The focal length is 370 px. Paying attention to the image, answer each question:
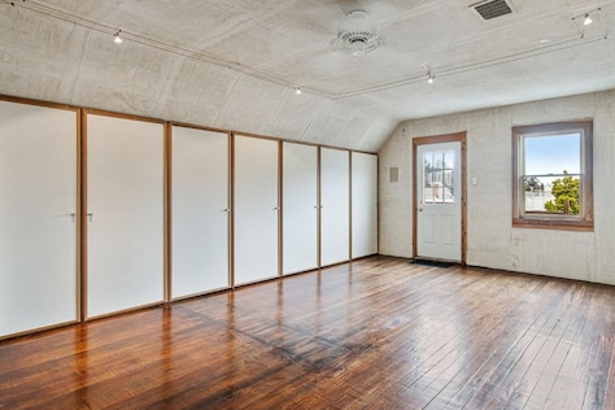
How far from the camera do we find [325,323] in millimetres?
3751

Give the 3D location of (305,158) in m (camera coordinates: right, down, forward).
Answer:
(-0.01, -0.77, 6.18)

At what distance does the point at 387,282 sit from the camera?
5361mm

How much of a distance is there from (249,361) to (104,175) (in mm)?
2525

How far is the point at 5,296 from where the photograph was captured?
3.55 m

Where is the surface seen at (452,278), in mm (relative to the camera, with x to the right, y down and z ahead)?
(2169, 1084, 5476)

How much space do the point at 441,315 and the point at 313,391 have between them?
1926mm

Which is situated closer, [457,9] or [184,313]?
[457,9]

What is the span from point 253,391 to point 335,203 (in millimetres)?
4479

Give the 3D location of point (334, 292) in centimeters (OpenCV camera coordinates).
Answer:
(37, 113, 493)

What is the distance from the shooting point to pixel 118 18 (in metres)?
2.97

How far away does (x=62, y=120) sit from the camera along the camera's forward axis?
3.82m

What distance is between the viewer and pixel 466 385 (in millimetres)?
2472

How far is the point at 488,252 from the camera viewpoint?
604 cm

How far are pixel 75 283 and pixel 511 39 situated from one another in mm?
4780

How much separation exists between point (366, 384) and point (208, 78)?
3.46 meters

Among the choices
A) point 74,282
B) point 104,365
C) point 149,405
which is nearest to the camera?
point 149,405

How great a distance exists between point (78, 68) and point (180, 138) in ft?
4.35

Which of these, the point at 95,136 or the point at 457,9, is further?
the point at 95,136

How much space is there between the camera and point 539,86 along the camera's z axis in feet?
15.2

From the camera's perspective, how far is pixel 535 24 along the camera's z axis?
288 cm

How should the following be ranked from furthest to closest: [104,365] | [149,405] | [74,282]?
1. [74,282]
2. [104,365]
3. [149,405]

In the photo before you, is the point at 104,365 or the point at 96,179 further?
the point at 96,179
